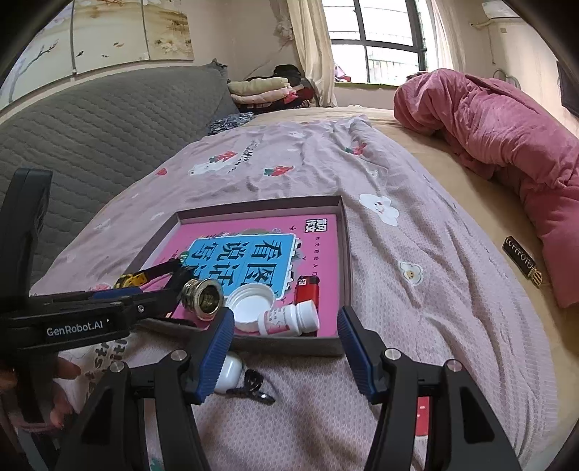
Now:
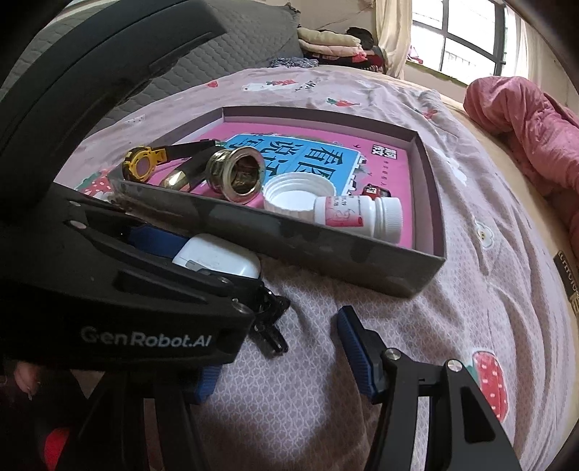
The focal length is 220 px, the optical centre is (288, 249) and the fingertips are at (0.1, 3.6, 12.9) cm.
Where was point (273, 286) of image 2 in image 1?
[252, 369]
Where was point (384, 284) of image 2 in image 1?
[320, 353]
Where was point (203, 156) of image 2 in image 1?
[175, 280]
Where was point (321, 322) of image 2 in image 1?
[285, 386]
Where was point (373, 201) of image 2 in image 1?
[294, 310]
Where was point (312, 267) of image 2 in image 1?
[272, 353]
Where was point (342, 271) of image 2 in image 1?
[290, 352]
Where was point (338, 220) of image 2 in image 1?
[274, 329]
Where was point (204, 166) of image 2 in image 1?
[178, 291]
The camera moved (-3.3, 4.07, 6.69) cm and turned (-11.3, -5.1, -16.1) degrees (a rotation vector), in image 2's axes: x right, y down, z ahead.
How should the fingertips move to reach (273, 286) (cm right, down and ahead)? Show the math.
Match in image 1: (252, 369)
Lens distortion: too large to triangulate
Depth by eye ≈ 12.6 cm
Right of the camera = (x - centre x) × depth / focal length = (273 - 288) × 12.6 / 220 = -0.9 cm
Down from the camera = (y - centre y) × depth / focal length = (286 - 249) × 12.6 / 220 = 2.1 cm
Offset = (right, down, depth) - fingertips = (-0.9, 2.1, 12.6) - (0.1, 3.6, 12.9) = (-1.0, -1.5, -0.3) cm
If I closed now, would that point be between the fingertips? maybe
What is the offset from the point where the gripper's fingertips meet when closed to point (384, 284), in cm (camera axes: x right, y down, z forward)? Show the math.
Match in image 1: (320, 353)
Lens distortion: too large to triangulate
Depth by eye ≈ 11.4 cm
Right of the camera ≈ 5.4 cm
Down from the camera ≈ 2.0 cm
Offset = (right, down, depth) - fingertips = (5.4, 2.0, 11.4) - (0.1, 3.6, 12.9) = (5.3, -1.6, -1.5) cm
If I closed now, would that point be between the fingertips? no
